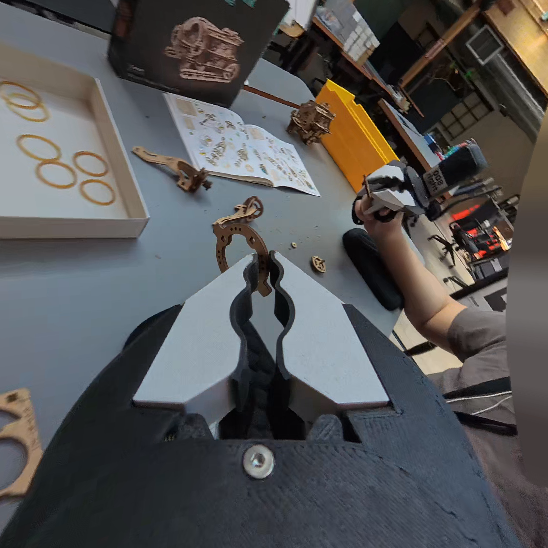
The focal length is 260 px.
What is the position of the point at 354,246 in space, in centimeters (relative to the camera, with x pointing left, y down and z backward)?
(-16.0, -5.4, -52.8)

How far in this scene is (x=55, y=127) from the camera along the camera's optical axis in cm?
24.2

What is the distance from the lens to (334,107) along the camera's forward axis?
2.279 feet

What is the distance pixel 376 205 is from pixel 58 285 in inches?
15.72

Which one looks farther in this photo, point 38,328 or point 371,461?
point 38,328

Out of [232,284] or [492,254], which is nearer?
[232,284]

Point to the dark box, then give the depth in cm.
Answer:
(197, 30), 33.1 cm

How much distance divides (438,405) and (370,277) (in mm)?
476

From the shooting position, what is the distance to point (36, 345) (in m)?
0.164

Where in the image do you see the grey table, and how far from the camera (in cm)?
(55,287), 18.5 cm

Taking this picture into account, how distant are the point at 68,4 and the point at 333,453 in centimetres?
54.5

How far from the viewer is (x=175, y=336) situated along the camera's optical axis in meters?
0.082

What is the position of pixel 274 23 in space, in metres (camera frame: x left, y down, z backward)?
(0.000, -0.352, -0.377)

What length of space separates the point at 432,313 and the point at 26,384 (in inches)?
25.21

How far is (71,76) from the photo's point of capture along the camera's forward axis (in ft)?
0.823

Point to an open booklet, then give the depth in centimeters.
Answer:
(241, 148), 42.1 centimeters

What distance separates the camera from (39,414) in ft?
0.493

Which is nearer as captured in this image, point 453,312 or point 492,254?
point 453,312

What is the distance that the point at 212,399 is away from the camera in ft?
0.218

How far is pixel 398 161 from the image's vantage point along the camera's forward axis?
427 mm
